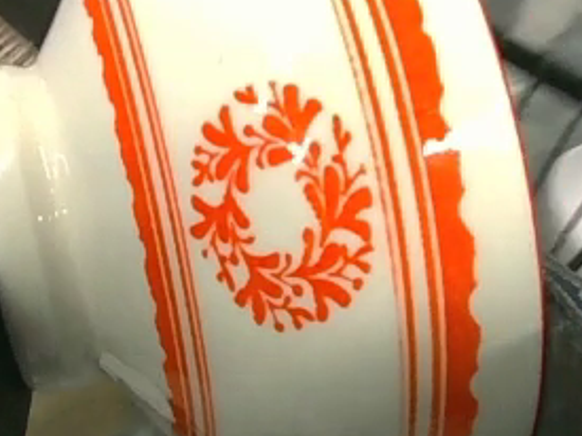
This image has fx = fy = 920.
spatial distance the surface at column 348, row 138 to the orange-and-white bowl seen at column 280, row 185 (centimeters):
0.9
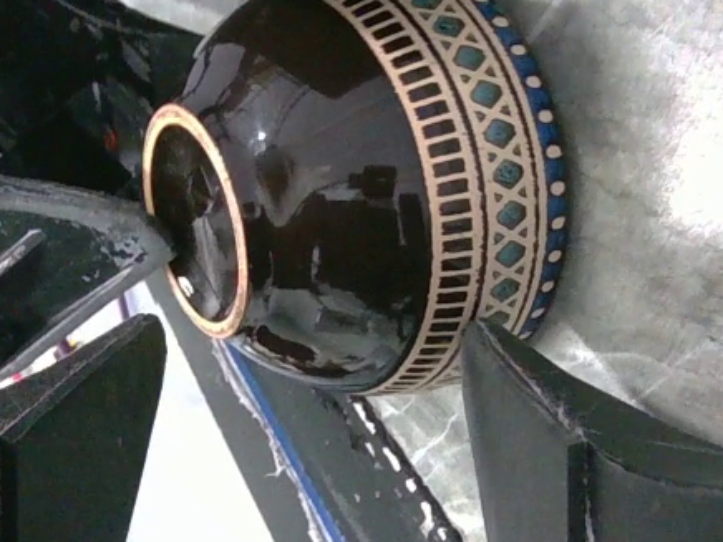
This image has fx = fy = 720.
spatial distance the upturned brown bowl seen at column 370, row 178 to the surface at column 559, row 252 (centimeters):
4.6
